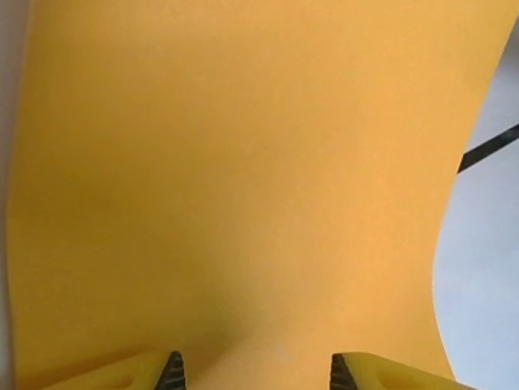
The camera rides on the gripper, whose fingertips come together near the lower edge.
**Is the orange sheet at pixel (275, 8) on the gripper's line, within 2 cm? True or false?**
False

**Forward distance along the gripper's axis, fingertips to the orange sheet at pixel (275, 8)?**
Roughly 1.0 in

